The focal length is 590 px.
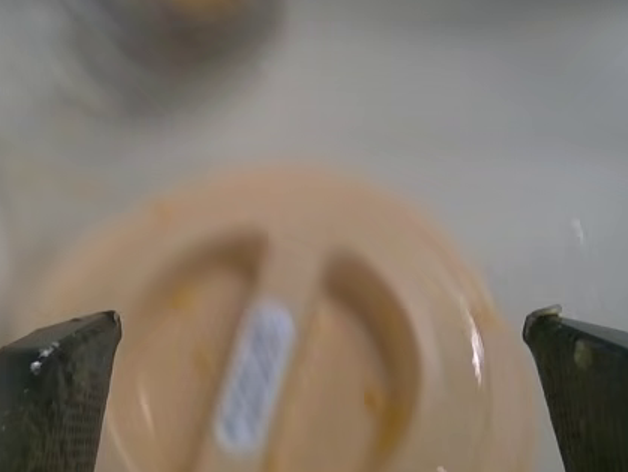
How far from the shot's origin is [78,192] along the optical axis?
0.202m

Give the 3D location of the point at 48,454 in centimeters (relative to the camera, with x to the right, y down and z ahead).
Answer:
(-3.1, 2.6, 6.5)

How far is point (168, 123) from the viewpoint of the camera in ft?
0.708

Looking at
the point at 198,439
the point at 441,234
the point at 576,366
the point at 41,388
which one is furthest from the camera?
the point at 441,234

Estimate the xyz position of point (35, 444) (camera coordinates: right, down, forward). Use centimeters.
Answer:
(-3.1, 2.3, 6.2)

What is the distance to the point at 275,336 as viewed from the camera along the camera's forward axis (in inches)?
5.96

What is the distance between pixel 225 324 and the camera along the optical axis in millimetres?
159

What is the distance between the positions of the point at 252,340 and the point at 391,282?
4.2 centimetres

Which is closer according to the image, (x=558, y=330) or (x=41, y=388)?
(x=41, y=388)

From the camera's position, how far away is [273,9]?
239mm

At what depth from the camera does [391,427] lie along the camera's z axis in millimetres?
145

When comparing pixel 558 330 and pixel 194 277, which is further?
pixel 194 277

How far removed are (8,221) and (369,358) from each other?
0.132 meters

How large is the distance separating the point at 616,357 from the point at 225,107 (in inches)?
6.70

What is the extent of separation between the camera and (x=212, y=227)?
17.4cm

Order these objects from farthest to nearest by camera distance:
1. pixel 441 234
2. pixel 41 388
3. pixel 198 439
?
pixel 441 234, pixel 198 439, pixel 41 388

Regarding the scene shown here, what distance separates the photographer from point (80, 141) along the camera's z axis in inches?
8.36

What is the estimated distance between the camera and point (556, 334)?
0.302 ft

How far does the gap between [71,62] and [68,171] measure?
51 mm

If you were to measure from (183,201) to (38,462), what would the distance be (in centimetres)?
12.4

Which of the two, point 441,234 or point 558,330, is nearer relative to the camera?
point 558,330

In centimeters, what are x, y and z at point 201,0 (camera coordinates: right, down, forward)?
(-3.8, -7.8, 20.0)
